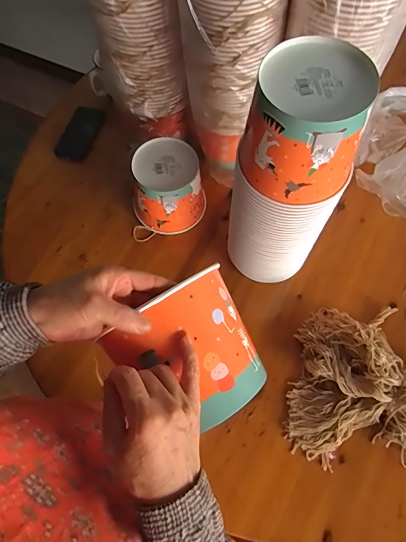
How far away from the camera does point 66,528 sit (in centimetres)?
24.2

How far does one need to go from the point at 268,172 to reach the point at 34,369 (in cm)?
57.5

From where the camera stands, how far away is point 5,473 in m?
0.245

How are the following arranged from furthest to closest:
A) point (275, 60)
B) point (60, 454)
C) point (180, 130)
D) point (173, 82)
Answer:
point (180, 130) → point (173, 82) → point (275, 60) → point (60, 454)

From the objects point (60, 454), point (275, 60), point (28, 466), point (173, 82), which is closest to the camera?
point (28, 466)

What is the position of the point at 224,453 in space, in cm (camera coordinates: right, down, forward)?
(3.7, 31.3, 62.3)

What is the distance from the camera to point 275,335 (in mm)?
706

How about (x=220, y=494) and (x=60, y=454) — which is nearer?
(x=60, y=454)

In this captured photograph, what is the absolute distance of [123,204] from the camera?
82.2cm

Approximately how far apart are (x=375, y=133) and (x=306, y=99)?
0.529 meters

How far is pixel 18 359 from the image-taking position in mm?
332

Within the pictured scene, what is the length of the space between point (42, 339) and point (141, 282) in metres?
0.103

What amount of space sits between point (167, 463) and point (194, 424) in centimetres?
3.8

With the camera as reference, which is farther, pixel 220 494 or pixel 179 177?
pixel 179 177

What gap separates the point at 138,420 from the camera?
0.899 ft

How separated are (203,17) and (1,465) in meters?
0.589

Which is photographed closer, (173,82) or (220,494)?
(220,494)

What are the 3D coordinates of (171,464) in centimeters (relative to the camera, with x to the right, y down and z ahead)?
(-2.4, 15.0, 28.2)

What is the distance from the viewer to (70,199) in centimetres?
85.5

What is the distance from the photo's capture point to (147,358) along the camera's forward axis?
0.342 metres

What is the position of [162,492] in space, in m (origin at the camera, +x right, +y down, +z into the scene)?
(-0.031, 0.169, 0.276)

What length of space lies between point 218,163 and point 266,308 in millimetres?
341

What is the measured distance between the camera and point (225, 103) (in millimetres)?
660
